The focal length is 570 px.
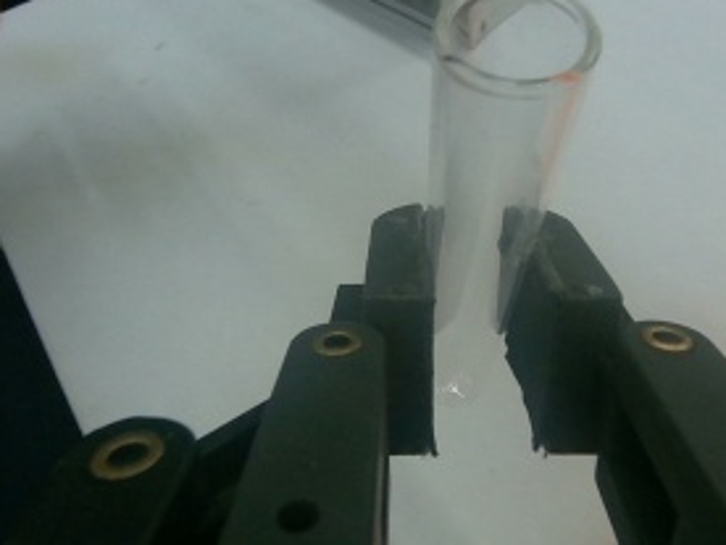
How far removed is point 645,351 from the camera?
0.226 feet

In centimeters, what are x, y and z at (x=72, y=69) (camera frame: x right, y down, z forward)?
(-18.8, -13.2, 39.0)

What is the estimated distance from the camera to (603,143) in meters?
0.257

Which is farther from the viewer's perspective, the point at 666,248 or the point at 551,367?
the point at 666,248

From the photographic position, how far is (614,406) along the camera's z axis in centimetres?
7.5

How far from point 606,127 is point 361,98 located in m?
0.130

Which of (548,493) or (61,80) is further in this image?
(61,80)

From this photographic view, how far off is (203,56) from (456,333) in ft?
1.105

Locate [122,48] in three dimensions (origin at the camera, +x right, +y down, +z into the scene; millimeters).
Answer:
(-160, -150, 397)

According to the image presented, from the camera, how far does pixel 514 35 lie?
0.067 meters

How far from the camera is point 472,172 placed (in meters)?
0.068

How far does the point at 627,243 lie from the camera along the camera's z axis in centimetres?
22.1

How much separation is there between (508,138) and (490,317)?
0.034m

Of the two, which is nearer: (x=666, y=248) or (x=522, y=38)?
(x=522, y=38)

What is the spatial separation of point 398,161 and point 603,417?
21.3 centimetres

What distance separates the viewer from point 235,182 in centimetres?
29.1

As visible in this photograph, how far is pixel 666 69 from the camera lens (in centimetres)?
28.0

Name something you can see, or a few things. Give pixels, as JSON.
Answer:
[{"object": "clear glass test tube", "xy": [503, 114]}]
